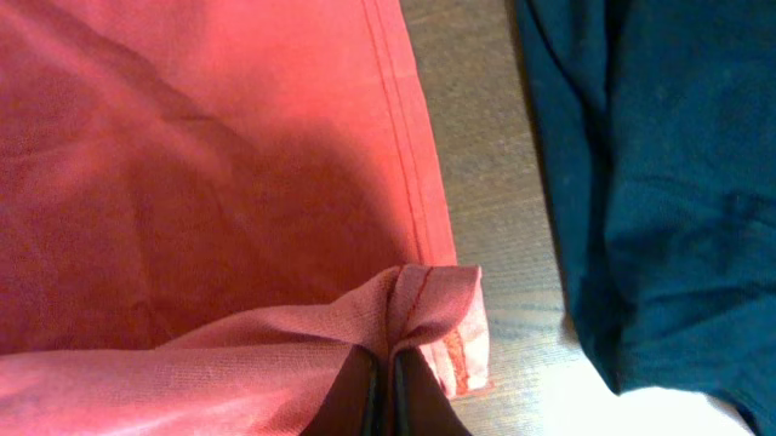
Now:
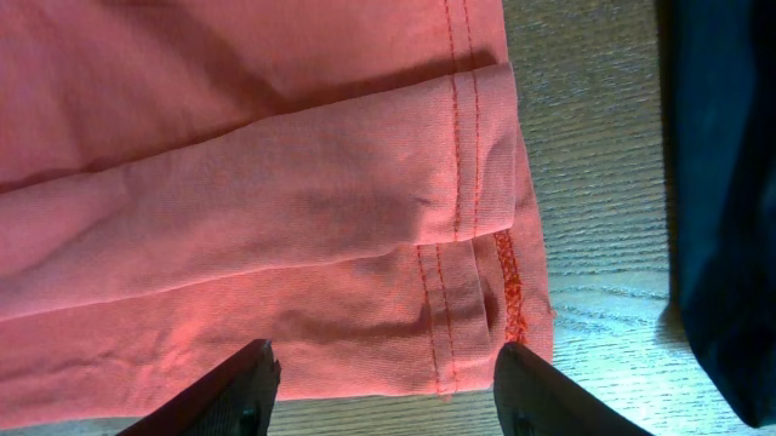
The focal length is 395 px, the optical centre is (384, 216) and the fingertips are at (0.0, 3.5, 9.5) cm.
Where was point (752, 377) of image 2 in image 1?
[613, 358]
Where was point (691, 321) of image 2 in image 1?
[578, 324]
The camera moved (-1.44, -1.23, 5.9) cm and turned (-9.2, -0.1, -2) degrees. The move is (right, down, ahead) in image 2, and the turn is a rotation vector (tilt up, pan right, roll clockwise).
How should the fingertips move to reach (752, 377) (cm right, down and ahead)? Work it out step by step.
In image 1: (613, 358)
Lens distortion: small
With the camera's turn undone = (613, 358) rotated by (9.2, 0.1, 2) degrees = (600, 297)
Shift in x = 600 − 752 = -152 px
Pixels from centre = 600 − 384 = 216 px
Depth = (focal length × move right − pixels from centre × move ahead) ÷ shift = (395 × (-1.44) − 216 × 5.9) ÷ (-152) = (-568.8 − 1274.4) ÷ (-152) = -1843.2 ÷ (-152) = 12.1 cm
Right of the camera = (x − centre x) × depth ÷ focal length = (752 − 384) × 12.1 ÷ 395 = 11.3 cm
Down from the camera = (y − centre y) × depth ÷ focal length = (377 − 216) × 12.1 ÷ 395 = 4.9 cm
Offset = (right, down, depth) − fingertips = (11.3, 4.9, 12.1) − (0.0, 3.5, 9.5) = (11.3, 1.4, 2.6) cm
Between the fingers? no
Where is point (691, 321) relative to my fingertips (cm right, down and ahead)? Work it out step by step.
In image 1: (578, 324)
Lens distortion: small
With the camera's turn undone = (578, 324) rotated by (9.2, 0.1, 2) degrees = (570, 265)
Shift in x = 570 − 691 = -121 px
Pixels from centre = 570 − 384 = 186 px
Depth = (focal length × move right − pixels from centre × move ahead) ÷ shift = (395 × (-1.44) − 186 × 5.9) ÷ (-121) = (-568.8 − 1097.4) ÷ (-121) = -1666.2 ÷ (-121) = 13.8 cm
Right of the camera ≈ 10.9 cm
Down from the camera ≈ 3.7 cm
Offset = (right, down, depth) − fingertips = (10.9, 3.7, 13.8) − (0.0, 3.5, 9.5) = (10.9, 0.2, 4.3) cm
Between the fingers? no
